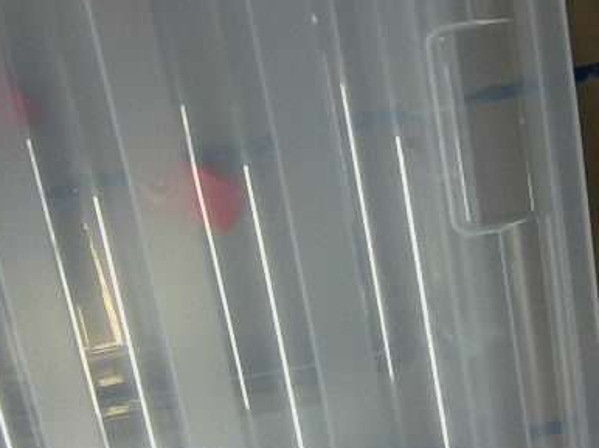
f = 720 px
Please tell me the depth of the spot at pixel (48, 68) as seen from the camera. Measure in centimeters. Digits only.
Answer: 38.8
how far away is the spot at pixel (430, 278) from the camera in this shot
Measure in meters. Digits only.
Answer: 0.389
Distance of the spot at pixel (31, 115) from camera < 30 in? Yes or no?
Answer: Yes
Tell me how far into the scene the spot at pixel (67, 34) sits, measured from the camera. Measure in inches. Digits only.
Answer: 15.1
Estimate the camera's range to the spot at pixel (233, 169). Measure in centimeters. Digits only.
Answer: 39.3
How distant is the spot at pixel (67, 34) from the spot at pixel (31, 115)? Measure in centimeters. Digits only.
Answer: 4.6
